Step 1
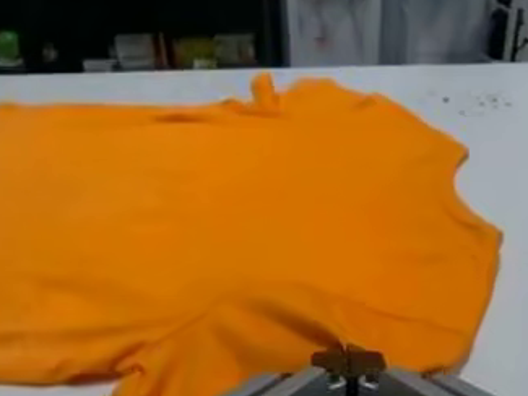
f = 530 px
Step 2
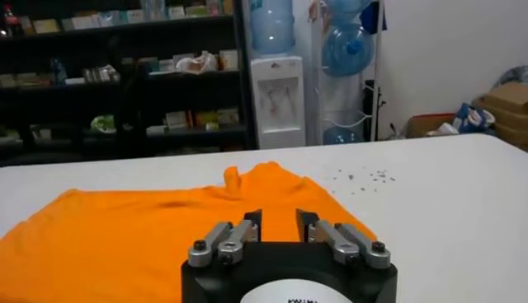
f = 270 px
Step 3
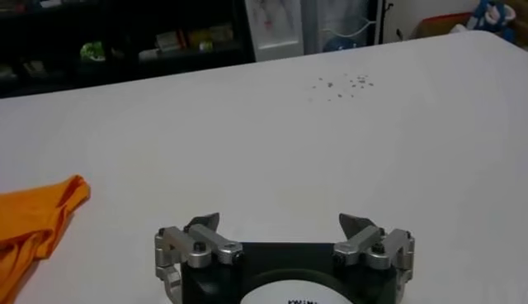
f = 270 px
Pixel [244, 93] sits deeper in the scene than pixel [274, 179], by eighteen centimetres.
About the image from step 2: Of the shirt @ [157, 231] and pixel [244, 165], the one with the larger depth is pixel [244, 165].
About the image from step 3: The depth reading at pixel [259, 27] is one hundred fifty-five centimetres.
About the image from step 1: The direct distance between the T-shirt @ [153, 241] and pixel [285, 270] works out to eleven centimetres.
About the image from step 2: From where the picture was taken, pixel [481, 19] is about one hundred seventy-four centimetres away.
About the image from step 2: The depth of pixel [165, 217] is forty-three centimetres.
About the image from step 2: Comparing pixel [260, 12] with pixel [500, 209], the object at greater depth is pixel [260, 12].
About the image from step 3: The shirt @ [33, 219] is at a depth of thirty-five centimetres.
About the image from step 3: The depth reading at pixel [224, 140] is forty-two centimetres.
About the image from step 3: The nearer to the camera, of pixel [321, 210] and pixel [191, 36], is pixel [321, 210].
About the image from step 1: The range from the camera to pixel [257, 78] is sixty-seven centimetres.
